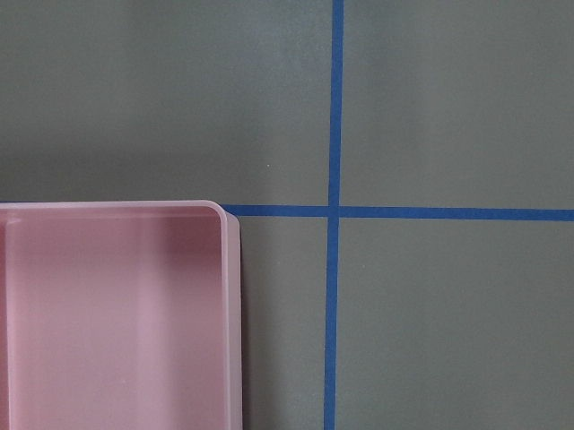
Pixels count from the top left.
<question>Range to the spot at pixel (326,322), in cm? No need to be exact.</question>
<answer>38 centimeters.</answer>
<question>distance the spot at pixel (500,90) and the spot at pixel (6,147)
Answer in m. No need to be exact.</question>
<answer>About 0.46 meters apart.</answer>
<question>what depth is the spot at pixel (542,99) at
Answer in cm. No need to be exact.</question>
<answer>It's 37 centimeters away.</answer>
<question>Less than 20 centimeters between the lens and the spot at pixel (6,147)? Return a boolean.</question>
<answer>False</answer>
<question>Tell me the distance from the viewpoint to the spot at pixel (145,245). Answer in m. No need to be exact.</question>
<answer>0.39 meters, roughly.</answer>
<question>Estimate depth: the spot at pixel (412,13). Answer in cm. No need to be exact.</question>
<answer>That's 38 centimeters.</answer>
